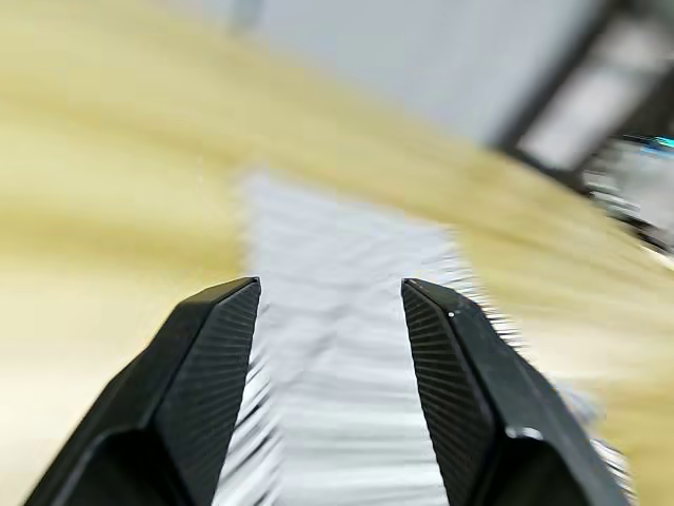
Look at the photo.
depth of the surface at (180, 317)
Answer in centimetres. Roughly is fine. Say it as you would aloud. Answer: seven centimetres
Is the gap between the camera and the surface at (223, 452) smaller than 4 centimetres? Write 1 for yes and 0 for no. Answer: 0
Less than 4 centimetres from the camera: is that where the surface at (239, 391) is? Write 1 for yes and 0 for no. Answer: 0
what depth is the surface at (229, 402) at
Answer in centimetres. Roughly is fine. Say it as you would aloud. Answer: eight centimetres
